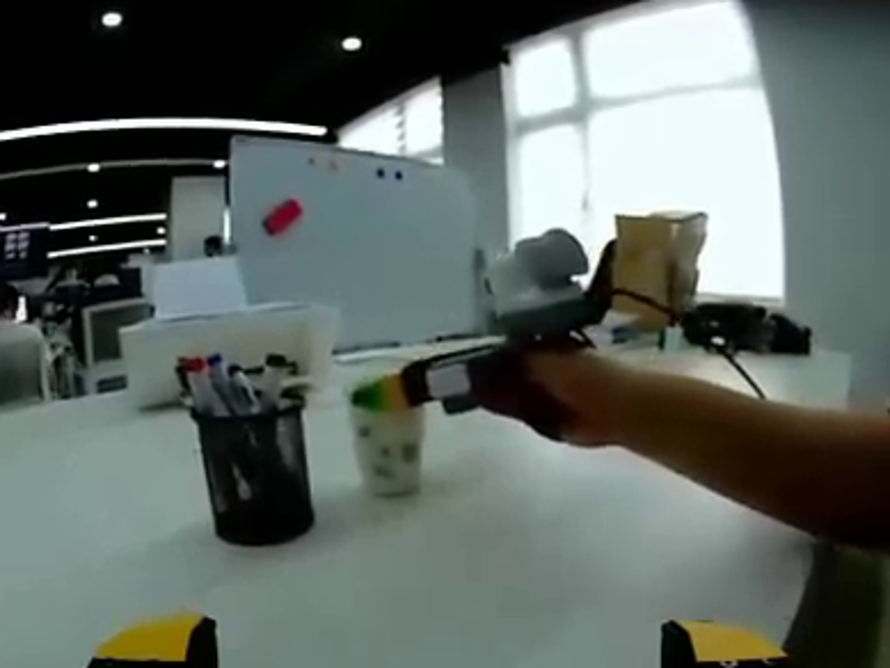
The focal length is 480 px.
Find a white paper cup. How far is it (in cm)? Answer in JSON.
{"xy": [390, 435], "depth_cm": 39.4}
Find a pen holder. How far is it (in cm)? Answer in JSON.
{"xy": [257, 470], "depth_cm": 31.7}
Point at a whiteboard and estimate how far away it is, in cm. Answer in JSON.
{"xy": [383, 239], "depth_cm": 140.2}
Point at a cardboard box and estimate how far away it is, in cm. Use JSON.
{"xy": [657, 245], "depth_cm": 146.7}
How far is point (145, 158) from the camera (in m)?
4.09
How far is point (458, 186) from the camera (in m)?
1.56
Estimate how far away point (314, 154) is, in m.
1.21
